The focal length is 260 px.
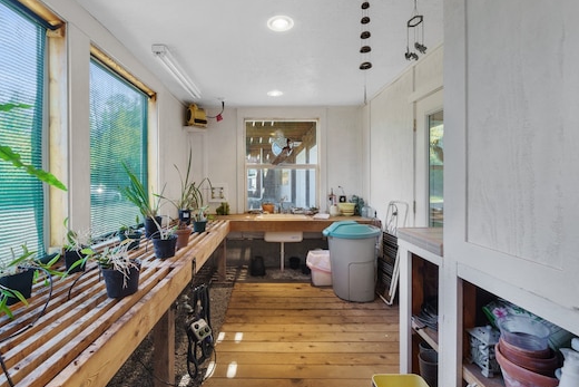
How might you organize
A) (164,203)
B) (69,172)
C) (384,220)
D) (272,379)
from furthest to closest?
(384,220), (164,203), (272,379), (69,172)

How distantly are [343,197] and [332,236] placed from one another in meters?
1.28

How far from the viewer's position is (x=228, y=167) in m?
4.10

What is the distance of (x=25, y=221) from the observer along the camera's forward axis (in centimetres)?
127

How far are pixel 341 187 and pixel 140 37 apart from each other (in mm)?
3258

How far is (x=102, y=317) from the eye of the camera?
94cm

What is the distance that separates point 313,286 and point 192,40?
298 cm

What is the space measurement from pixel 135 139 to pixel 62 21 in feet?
3.88

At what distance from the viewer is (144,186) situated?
8.62 ft

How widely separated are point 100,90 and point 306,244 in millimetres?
3331

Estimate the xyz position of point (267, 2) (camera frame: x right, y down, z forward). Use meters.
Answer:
(-0.14, -1.21, 1.57)

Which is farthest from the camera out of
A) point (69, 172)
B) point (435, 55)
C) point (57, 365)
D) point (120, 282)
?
point (435, 55)

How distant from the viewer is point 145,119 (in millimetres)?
2632

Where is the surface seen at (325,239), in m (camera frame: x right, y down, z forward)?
(0.54, 0.70, 4.24)

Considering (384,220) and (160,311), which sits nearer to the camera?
(160,311)

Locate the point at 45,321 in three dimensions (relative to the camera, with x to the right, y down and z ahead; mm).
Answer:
(-872, 453, 882)

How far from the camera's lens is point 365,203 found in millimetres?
4057

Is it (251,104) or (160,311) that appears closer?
(160,311)

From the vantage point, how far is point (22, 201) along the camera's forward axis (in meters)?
1.26

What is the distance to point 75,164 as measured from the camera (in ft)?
4.91

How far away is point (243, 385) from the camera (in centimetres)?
176

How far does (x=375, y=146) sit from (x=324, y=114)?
3.22 ft

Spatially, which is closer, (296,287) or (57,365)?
(57,365)
